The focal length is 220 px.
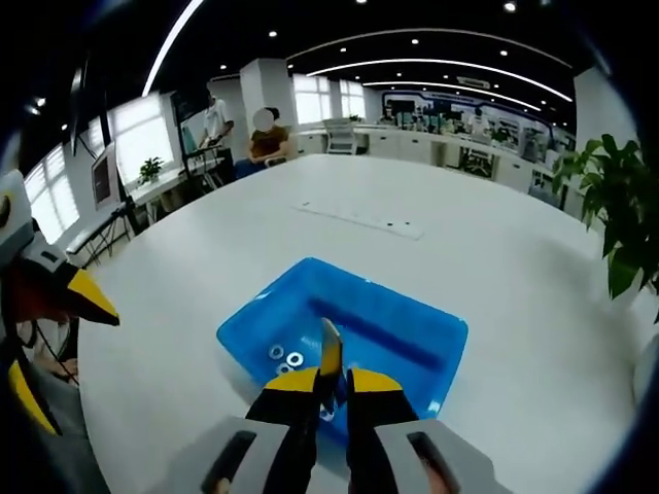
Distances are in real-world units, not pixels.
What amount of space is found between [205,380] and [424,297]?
256 millimetres

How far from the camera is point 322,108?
4.565 metres

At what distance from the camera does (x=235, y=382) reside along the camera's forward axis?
0.168m

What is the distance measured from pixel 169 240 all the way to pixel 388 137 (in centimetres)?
250.9

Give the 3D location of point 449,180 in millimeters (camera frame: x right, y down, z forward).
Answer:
(374, -259, 589)

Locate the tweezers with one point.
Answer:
[330,345]

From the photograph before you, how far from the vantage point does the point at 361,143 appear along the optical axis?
257.0 cm

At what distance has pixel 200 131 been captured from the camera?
1.954 meters

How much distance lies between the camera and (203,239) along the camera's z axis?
0.397 m

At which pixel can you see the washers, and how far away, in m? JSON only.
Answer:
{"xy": [295, 359], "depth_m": 0.186}

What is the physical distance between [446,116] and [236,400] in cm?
547.4

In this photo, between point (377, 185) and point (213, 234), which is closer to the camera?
point (213, 234)

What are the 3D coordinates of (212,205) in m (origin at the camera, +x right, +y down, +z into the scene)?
(-0.360, -0.170, 0.568)

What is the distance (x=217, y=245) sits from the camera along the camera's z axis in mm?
370

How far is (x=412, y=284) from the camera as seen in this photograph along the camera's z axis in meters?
0.255

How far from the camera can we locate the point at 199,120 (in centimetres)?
186.9

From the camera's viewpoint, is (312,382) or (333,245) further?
(333,245)

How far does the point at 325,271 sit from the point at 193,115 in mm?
1959

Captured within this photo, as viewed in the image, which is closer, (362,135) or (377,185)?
(377,185)

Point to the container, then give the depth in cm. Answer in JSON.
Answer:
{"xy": [432, 345], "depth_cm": 16.5}
